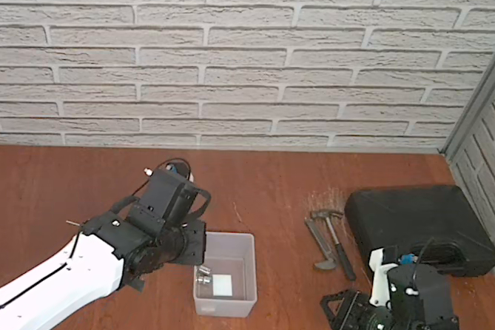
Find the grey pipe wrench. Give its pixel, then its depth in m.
(326, 263), 1.039 m
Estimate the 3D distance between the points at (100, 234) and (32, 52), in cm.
60.5
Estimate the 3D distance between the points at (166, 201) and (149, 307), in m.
0.379
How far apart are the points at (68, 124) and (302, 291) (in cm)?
63.0
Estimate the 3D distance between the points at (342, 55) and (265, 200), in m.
0.333
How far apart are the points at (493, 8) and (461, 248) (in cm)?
45.0
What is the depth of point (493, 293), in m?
1.010
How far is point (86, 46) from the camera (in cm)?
106.4
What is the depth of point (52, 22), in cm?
102.2
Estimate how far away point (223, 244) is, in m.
0.988
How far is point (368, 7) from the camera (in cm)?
99.9
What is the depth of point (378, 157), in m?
1.231
